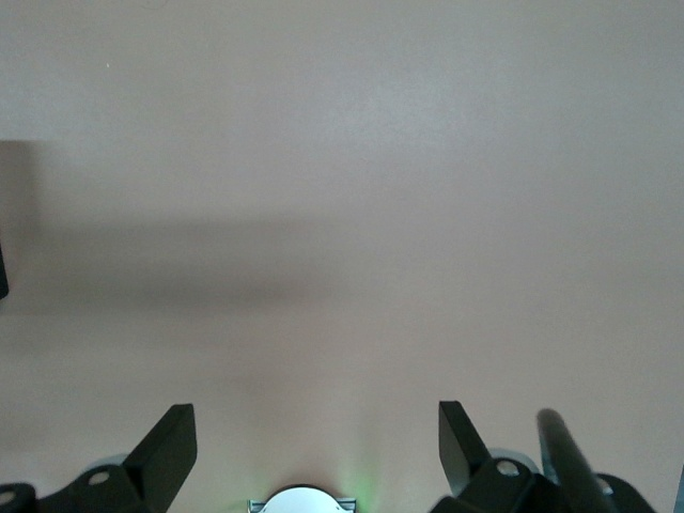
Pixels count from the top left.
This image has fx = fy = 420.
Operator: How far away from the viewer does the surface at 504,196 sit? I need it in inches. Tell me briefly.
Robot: The distance from the camera to the surface at 504,196 is 23.7 in.
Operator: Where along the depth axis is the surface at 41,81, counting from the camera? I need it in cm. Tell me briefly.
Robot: The surface at 41,81 appears at a camera distance of 54.2 cm.
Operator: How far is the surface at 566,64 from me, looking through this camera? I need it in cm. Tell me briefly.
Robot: The estimated depth of the surface at 566,64 from the camera is 55.9 cm.
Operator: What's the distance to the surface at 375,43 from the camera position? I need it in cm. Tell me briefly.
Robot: Relative to the camera, the surface at 375,43 sits at a depth of 54.5 cm.
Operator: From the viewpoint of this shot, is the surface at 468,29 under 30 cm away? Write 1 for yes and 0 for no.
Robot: 0
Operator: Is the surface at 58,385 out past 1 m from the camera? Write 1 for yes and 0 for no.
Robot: 0
